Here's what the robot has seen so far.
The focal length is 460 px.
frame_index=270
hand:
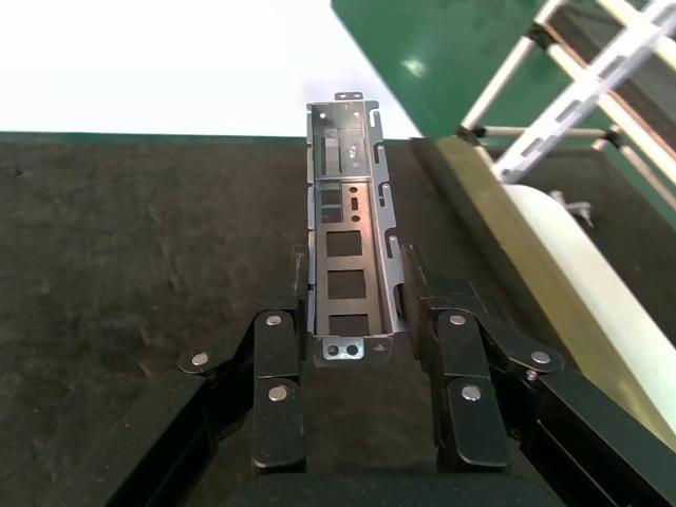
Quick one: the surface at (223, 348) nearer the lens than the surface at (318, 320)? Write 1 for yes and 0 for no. 1
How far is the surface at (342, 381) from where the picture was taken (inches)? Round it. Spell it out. nine inches
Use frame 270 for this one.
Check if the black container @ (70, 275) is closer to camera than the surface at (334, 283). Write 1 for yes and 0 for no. 0
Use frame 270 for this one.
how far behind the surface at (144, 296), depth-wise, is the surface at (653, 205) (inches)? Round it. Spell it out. fifty inches
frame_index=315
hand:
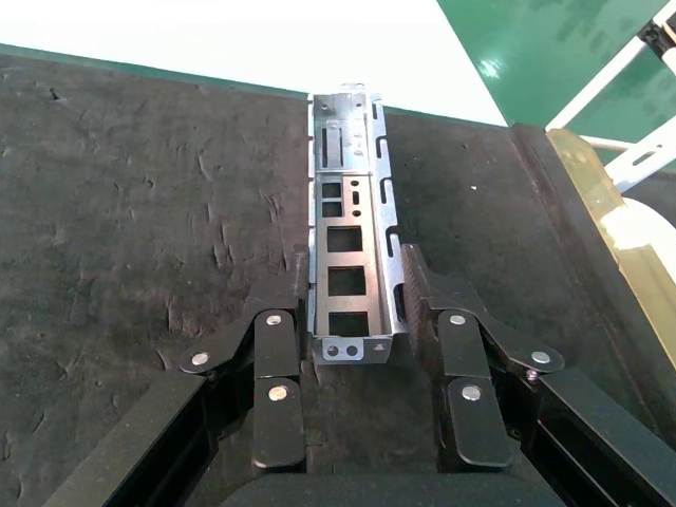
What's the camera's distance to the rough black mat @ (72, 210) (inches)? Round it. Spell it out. six inches
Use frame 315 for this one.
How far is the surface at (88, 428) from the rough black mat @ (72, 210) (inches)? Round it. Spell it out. three inches
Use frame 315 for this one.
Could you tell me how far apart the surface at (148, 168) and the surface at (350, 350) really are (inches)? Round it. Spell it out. four inches
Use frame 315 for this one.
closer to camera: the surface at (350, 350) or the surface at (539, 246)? the surface at (350, 350)
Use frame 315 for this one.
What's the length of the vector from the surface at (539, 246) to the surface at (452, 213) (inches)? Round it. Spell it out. two inches
